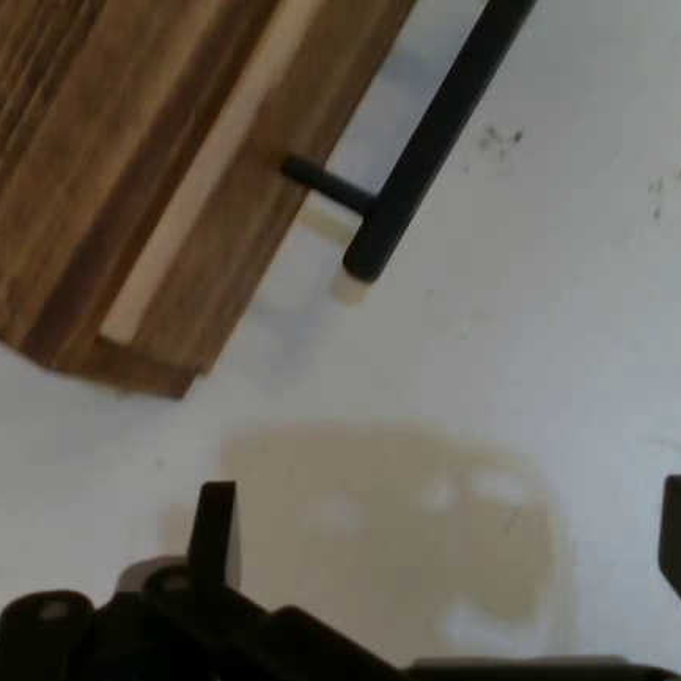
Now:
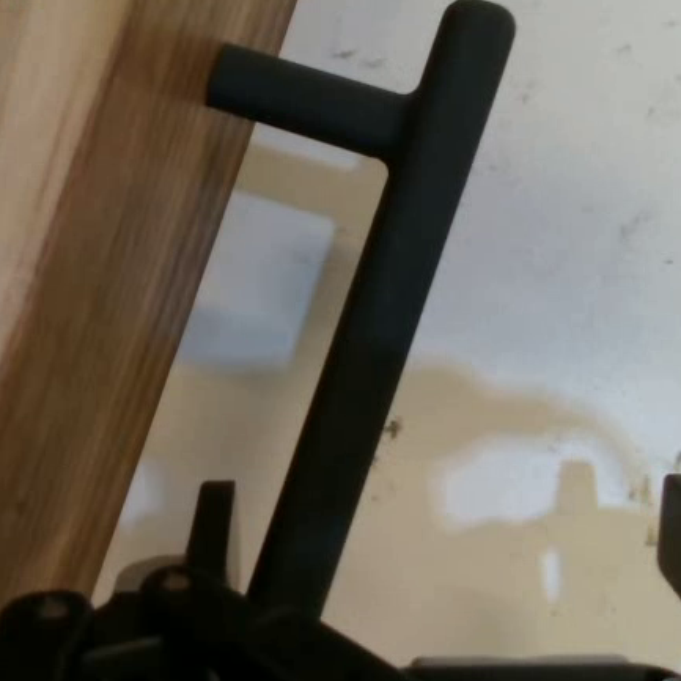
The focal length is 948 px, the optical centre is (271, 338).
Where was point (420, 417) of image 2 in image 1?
[533, 133]
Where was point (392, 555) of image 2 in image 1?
[501, 208]
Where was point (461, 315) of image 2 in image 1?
[569, 77]
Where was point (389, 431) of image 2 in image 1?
[513, 139]
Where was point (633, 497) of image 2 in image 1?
[650, 190]
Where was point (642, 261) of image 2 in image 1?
out of view
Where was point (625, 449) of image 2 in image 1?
[651, 162]
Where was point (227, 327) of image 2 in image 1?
[428, 69]
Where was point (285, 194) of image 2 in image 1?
out of view
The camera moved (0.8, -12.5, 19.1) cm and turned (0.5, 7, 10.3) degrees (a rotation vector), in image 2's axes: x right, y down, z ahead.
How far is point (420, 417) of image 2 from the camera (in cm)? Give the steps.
Match in image 1: (533, 133)
Lens distortion: small
Without the rotation = (533, 133) rotated by (-0.5, -7, -10.3) degrees = (373, 114)
Disparity in y = 114 − 417 = -303 px
Pixels from centre = 114 − 338 = -224 px
Depth = (focal length × move down − pixels from centre × move ahead) ÷ disparity = (948 × (-12.5) − (-224) × 19.1) ÷ (-303) = (-11850 − (-4278.4)) ÷ (-303) = -7571.6 ÷ (-303) = 25.0 cm
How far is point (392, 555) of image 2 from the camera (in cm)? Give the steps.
Match in image 1: (501, 208)
Lens distortion: small
Without the rotation = (501, 208) rotated by (-0.5, -7, -10.3) degrees = (356, 191)
Disparity in y = 191 − 555 = -364 px
Pixels from centre = 191 − 338 = -147 px
Depth = (focal length × move down − pixels from centre × move ahead) ÷ disparity = (948 × (-12.5) − (-147) × 19.1) ÷ (-364) = (-11850 − (-2807.7)) ÷ (-364) = -9042.3 ÷ (-364) = 24.8 cm
